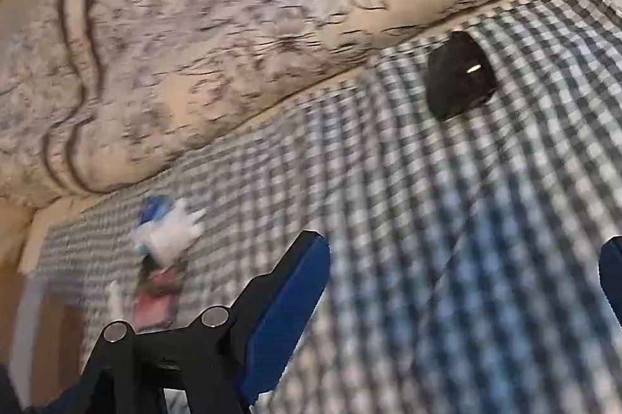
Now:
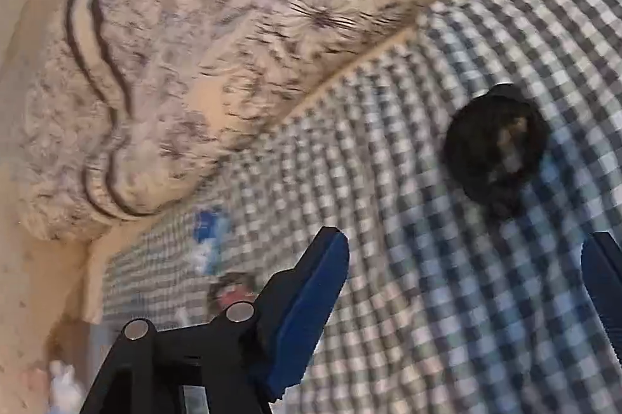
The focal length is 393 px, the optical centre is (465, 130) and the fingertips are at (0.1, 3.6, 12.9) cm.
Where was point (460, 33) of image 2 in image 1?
[402, 76]
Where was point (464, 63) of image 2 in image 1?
[399, 99]
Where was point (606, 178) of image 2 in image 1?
[499, 210]
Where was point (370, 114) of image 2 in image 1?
[313, 133]
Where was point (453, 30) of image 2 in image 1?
[397, 73]
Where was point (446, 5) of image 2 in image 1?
[396, 51]
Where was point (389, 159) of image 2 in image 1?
[321, 173]
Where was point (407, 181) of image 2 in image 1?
[332, 194]
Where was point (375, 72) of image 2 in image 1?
[324, 99]
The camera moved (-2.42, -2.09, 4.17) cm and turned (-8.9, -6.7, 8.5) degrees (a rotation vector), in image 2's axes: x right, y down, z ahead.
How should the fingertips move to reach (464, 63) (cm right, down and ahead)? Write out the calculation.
Match in image 1: (399, 99)
Lens distortion: small
With the camera's turn undone = (399, 99) rotated by (8.9, 6.7, -8.5) degrees = (436, 44)
Disparity in x = 436 − 464 = -28 px
Pixels from centre = 436 − 465 = -29 px
Depth = (focal length × move right − pixels from centre × move ahead) / disparity = (393 × (-2.42) − (-29) × 4.17) / (-28) = (-951.06 − (-120.93)) / (-28) = -830.13 / (-28) = 29.6 cm
Right of the camera = (x − centre x) × depth / focal length = (464 − 465) × 29.6 / 393 = -0.1 cm
Down from the camera = (y − centre y) × depth / focal length = (63 − 130) × 29.6 / 393 = -5.0 cm
Offset = (right, down, depth) − fingertips = (-0.1, -5.0, 29.6) − (0.1, 3.6, 12.9) = (-0.2, -8.6, 16.7) cm
Would the fingertips close on that exact spot? no
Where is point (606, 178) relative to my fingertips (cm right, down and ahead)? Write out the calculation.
Match in image 1: (499, 210)
Lens distortion: too large to triangulate
Estimated depth ≈ 21.8 cm
Right of the camera ≈ 8.2 cm
Down from the camera ≈ 2.8 cm
Offset = (right, down, depth) − fingertips = (8.2, 2.8, 21.8) − (0.1, 3.6, 12.9) = (8.1, -0.8, 8.9) cm
Would the fingertips close on that exact spot? no
